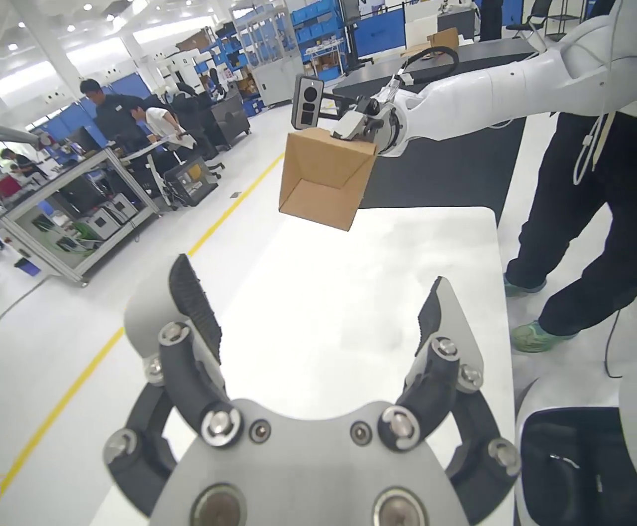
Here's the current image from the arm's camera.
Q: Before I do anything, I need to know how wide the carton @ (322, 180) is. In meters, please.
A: 0.084 meters
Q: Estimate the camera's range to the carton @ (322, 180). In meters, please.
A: 0.234 meters
